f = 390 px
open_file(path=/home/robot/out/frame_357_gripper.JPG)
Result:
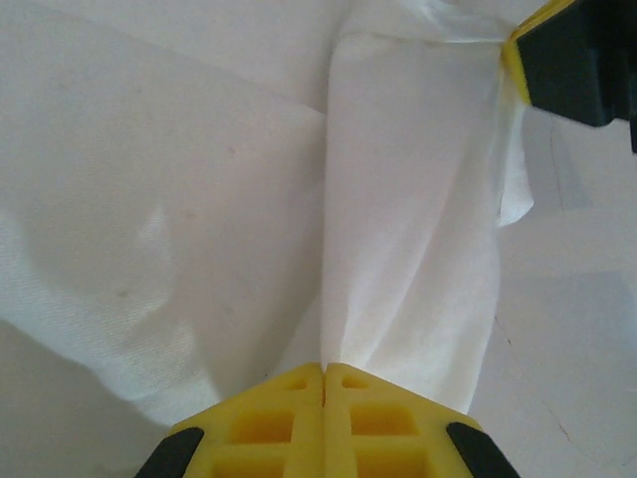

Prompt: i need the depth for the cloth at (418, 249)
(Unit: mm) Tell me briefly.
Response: 177mm from the camera.

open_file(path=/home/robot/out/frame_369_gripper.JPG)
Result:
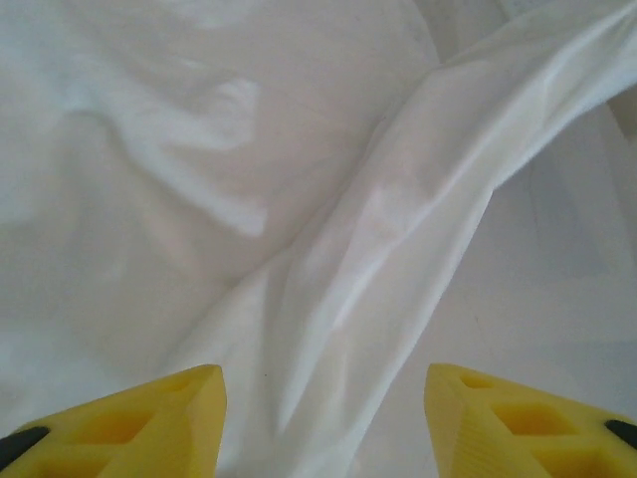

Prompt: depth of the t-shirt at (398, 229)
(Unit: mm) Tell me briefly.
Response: Around 189mm.

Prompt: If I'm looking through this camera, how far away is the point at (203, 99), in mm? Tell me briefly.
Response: It's about 220mm away.

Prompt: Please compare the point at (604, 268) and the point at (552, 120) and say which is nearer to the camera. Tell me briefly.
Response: Looks like the point at (552, 120).

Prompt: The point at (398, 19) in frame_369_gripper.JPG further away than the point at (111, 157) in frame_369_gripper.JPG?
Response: Yes

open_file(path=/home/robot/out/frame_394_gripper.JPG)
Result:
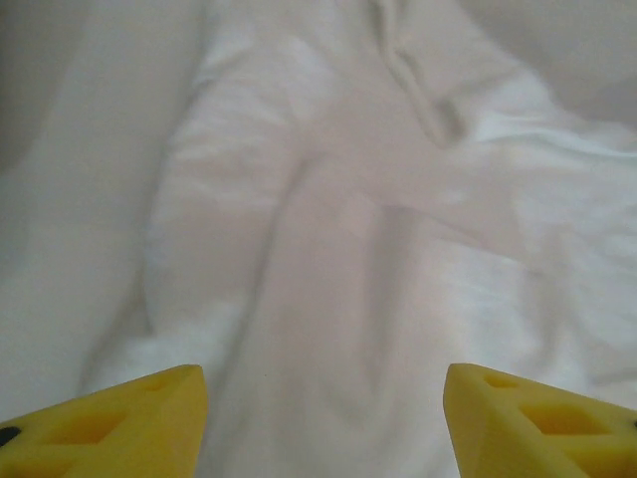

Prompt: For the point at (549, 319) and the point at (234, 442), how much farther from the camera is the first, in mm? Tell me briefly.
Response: The gap is 69mm.

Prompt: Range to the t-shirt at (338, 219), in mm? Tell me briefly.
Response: It's 190mm away.

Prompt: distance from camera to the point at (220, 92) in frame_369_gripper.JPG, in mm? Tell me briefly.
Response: Looks like 227mm.

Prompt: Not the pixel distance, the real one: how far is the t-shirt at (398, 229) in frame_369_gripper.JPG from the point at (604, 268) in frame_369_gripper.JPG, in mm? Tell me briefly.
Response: About 331mm, straight-line.

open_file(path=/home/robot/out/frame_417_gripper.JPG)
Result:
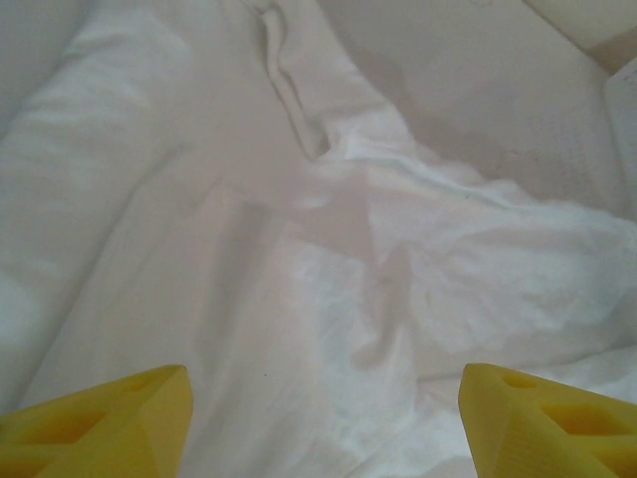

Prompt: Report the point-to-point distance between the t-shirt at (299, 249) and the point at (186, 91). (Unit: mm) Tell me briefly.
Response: Roughly 105mm in a straight line.

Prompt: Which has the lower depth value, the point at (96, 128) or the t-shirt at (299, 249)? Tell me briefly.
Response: The point at (96, 128) is closer to the camera.

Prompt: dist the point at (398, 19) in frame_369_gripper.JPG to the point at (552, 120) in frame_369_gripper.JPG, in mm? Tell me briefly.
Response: 193mm or so.

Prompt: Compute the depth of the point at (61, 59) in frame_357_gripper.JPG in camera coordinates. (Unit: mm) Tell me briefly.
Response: That's 117mm.

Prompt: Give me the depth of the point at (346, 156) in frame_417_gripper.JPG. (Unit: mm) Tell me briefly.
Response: It's 262mm away.

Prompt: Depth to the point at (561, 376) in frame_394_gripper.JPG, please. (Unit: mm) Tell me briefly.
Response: Maybe 220mm.

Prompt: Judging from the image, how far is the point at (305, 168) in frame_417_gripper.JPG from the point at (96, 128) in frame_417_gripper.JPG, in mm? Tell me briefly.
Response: Somewhere around 113mm.

